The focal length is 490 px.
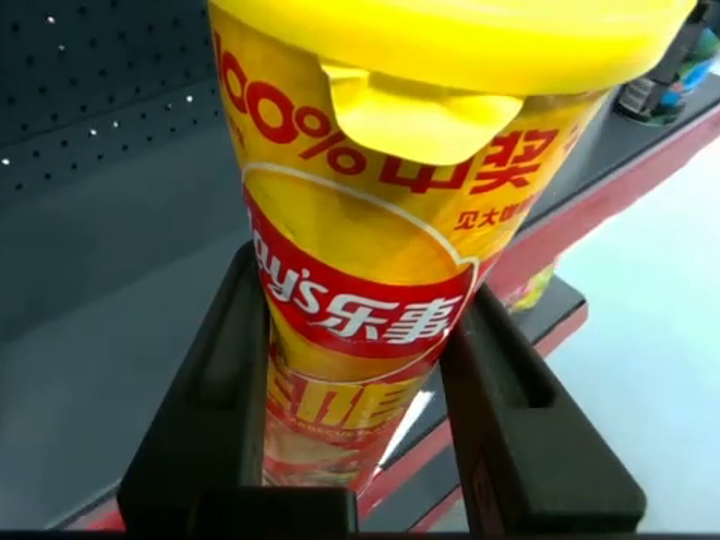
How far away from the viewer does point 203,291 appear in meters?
0.358

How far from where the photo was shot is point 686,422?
138.9cm

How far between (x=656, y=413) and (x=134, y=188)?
57.60 inches

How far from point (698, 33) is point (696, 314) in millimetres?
1407

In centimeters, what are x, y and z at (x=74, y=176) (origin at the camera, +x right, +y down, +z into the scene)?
(-27.0, -8.9, 43.9)

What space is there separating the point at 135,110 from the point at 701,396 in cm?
160.1

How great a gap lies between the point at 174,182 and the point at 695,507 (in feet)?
4.702

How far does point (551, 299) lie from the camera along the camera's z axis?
3.025 ft

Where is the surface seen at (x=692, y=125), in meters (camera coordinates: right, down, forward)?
(0.343, -0.150, 0.545)

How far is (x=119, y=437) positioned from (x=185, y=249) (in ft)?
0.523

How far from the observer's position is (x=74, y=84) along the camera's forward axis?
1.323 ft

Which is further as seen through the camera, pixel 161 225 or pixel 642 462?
pixel 642 462

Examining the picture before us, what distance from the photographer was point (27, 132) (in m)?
0.397

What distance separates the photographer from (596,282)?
65.69 inches

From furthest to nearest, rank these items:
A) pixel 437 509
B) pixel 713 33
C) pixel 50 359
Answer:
pixel 437 509, pixel 713 33, pixel 50 359

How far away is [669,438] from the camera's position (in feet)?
4.446

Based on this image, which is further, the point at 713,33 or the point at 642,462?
the point at 642,462

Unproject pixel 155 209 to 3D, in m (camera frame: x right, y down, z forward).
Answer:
(-0.182, -0.053, 0.418)

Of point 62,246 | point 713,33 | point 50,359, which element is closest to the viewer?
point 50,359

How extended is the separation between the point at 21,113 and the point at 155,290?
199 mm

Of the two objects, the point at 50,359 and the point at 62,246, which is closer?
the point at 50,359

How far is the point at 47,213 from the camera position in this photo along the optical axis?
1.340 ft

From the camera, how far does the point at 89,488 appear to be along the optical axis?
0.841 ft
